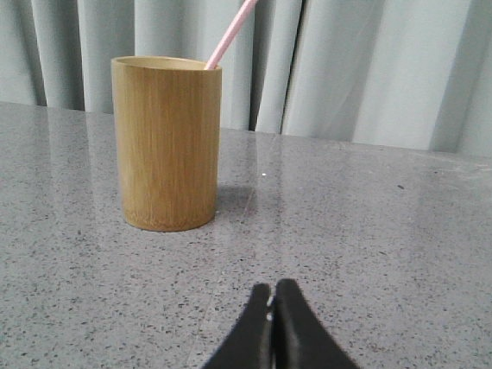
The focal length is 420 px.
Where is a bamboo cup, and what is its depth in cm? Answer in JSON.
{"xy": [168, 143], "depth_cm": 31.3}
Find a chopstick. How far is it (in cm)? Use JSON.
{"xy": [230, 33], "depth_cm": 34.3}
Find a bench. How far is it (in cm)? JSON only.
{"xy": [414, 260], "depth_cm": 33.8}
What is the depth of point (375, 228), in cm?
38.7
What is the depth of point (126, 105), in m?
0.308
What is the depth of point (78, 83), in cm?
71.5
